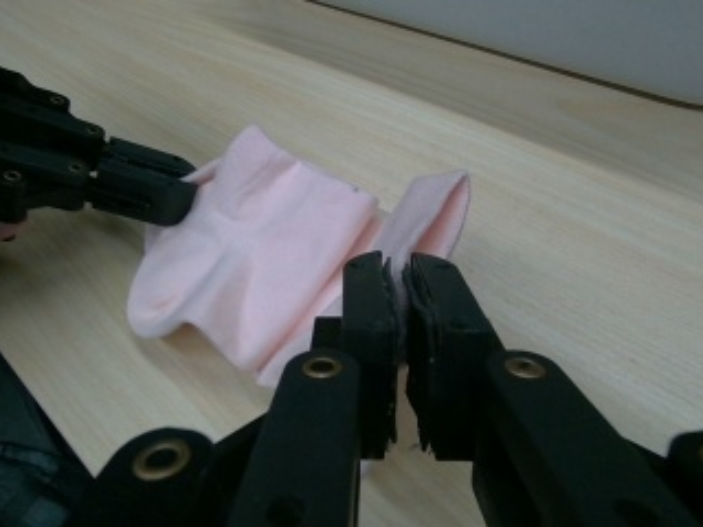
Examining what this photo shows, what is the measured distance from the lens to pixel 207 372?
0.190m

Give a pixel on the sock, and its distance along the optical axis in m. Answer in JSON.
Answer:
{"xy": [253, 251], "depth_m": 0.191}

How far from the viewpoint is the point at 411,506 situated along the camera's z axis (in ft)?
0.498

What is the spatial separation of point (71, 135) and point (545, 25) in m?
0.208

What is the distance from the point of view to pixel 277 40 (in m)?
0.283

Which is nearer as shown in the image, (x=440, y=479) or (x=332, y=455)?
(x=332, y=455)

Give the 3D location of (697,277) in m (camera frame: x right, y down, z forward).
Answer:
(0.122, 0.005, 0.166)

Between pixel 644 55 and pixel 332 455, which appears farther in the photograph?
pixel 644 55

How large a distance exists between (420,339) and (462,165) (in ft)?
0.480

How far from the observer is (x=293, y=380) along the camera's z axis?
67 mm

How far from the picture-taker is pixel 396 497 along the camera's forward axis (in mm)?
154

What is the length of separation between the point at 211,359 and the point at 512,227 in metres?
0.132

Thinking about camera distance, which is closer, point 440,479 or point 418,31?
point 440,479

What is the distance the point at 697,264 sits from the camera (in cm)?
16.8

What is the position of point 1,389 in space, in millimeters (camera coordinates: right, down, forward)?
(-204, 74, 278)

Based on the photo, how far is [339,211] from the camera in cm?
18.6

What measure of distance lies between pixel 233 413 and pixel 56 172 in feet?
0.370

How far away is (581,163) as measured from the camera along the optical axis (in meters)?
0.198
